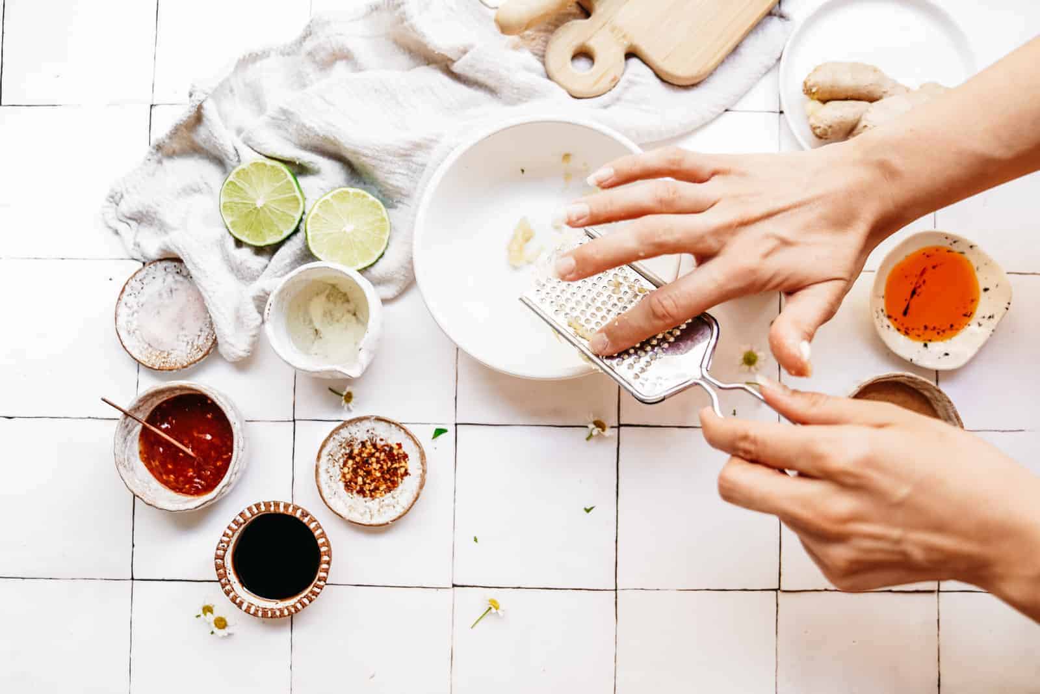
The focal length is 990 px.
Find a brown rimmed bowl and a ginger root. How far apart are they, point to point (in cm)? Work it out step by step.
Brown rimmed bowl: at (142, 473), depth ≈ 62.2 cm
Ginger root: at (857, 99), depth ≈ 62.2 cm
Gap across the image ≈ 50.8 cm
Depth gap = 62.2 - 62.2 = 0.0 cm
Total distance = √(gap across the image² + depth gap²) = √(50.8² + 0.0²) = 50.8 cm
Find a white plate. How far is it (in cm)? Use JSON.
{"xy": [487, 231], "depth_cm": 63.4}
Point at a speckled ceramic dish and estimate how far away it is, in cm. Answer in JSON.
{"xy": [968, 333], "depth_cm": 62.6}
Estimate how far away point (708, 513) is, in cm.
64.5
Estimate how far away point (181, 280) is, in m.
0.639
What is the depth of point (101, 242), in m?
0.653
